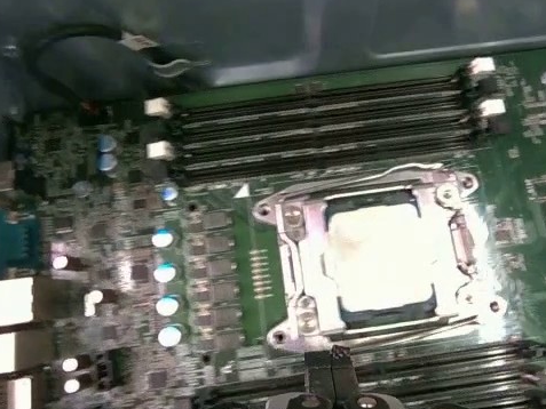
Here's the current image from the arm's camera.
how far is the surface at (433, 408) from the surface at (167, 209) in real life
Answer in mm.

142 mm

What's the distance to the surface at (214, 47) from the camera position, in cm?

19.5 cm

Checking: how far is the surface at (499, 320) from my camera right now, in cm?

19.1 cm

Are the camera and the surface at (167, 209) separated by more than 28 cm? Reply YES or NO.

NO

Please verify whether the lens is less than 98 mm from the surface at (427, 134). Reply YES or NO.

NO

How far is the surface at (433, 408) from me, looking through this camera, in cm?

10.8 cm

